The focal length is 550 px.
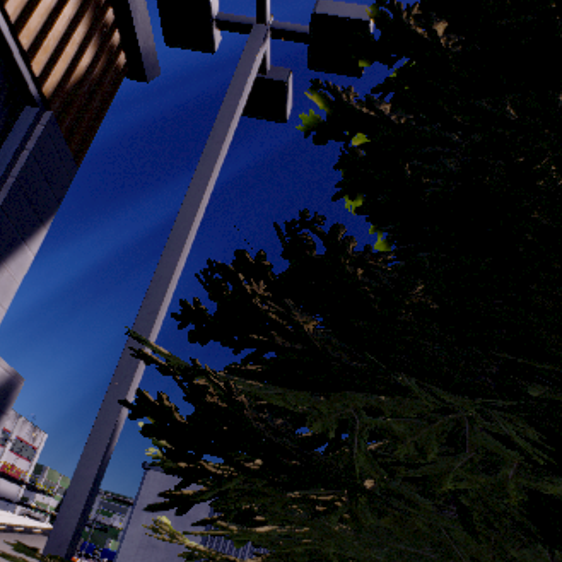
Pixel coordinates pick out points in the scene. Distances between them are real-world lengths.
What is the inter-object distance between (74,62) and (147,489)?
4.83 m

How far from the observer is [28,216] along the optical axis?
3.39m

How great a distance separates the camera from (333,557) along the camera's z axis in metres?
2.10

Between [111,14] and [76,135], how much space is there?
2.96ft

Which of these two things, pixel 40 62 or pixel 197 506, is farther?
pixel 197 506

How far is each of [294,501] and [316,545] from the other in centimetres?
80

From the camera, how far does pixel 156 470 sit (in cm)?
647

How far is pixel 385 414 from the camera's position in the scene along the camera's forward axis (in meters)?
3.50

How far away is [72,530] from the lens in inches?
148

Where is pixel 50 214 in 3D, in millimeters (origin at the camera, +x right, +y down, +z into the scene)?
(-1541, -418, 3639)

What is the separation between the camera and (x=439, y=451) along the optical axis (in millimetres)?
3319

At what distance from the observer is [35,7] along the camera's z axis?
3162 mm

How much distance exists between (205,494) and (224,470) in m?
0.21

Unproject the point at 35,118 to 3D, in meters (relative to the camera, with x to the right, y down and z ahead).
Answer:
(-1.50, -0.95, 3.39)

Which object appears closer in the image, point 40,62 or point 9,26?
point 9,26

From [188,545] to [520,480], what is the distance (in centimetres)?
298

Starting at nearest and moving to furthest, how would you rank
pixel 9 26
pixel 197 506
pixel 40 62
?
pixel 9 26, pixel 40 62, pixel 197 506

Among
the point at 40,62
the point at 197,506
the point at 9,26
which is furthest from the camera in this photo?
the point at 197,506

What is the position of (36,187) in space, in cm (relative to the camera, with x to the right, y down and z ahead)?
(-153, -56, 344)

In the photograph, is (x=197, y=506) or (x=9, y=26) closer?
(x=9, y=26)

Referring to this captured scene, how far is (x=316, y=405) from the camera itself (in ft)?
11.6

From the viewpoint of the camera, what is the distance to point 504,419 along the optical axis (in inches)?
145

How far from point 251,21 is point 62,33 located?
3700mm
